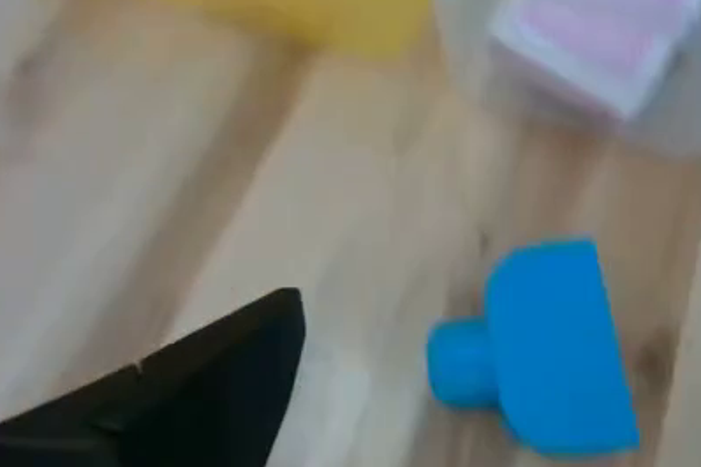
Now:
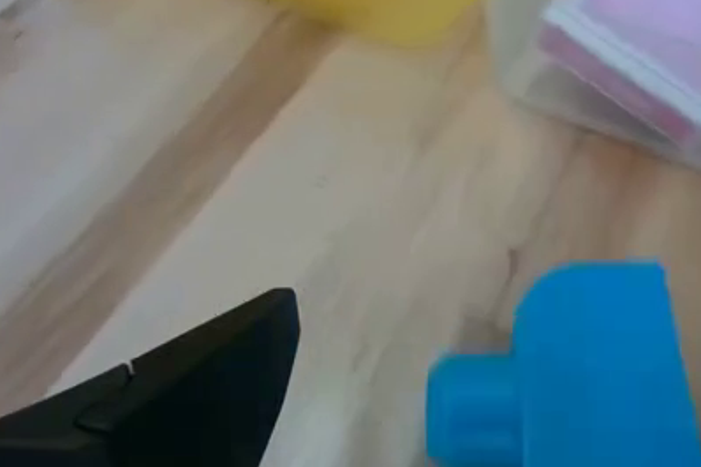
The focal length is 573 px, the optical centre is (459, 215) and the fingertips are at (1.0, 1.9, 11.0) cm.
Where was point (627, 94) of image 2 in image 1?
[564, 92]
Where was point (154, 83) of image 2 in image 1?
[170, 118]
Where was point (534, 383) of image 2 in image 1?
[504, 343]
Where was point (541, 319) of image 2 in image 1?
[506, 295]
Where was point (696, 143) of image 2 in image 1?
[625, 124]
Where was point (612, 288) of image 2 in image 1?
[556, 264]
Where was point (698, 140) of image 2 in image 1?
[626, 121]
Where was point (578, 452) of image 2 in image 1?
[538, 388]
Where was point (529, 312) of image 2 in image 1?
[498, 289]
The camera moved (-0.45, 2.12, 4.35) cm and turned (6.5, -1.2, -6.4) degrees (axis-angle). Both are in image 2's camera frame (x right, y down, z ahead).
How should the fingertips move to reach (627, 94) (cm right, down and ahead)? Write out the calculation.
Match in image 1: (564, 92)
Lens distortion: small
With the camera's turn undone = (564, 92) rotated by (-6.5, 1.2, 6.4) degrees = (584, 171)
Shift in y = 171 - 94 = 77 px
Pixels from centre = 171 - 215 = -44 px
Depth = (focal length * move down - pixels from centre * move ahead) / shift = (573 * 2.12 - (-44) * 4.35) / 77 = (1214.76 - (-191.4)) / 77 = 1406.16 / 77 = 18.3 cm
Right of the camera = (x - centre x) * depth / focal length = (627 - 459) * 18.3 / 573 = 5.4 cm
Down from the camera = (y - centre y) * depth / focal length = (94 - 215) * 18.3 / 573 = -3.9 cm
From the fingertips = (right, down, depth) - fingertips = (5.4, -3.9, 18.3) - (1.0, 1.9, 11.0) = (4.4, -5.8, 7.3) cm
Between the fingers? no
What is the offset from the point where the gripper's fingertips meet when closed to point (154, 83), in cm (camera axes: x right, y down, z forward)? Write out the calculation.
Match in image 1: (170, 118)
Lens distortion: small
With the camera's turn undone = (170, 118) rotated by (-6.5, 1.2, 6.4) degrees = (198, 154)
Shift in y = 154 - 83 = 71 px
Pixels from centre = 154 - 215 = -61 px
Depth = (focal length * move down - pixels from centre * move ahead) / shift = (573 * 2.12 - (-61) * 4.35) / 71 = (1214.76 - (-265.35)) / 71 = 1480.11 / 71 = 20.8 cm
Right of the camera = (x - centre x) * depth / focal length = (154 - 459) * 20.8 / 573 = -11.1 cm
Down from the camera = (y - centre y) * depth / focal length = (83 - 215) * 20.8 / 573 = -4.8 cm
From the fingertips = (right, down, depth) - fingertips = (-11.1, -4.8, 20.8) - (1.0, 1.9, 11.0) = (-12.1, -6.7, 9.8) cm
Between the fingers? no
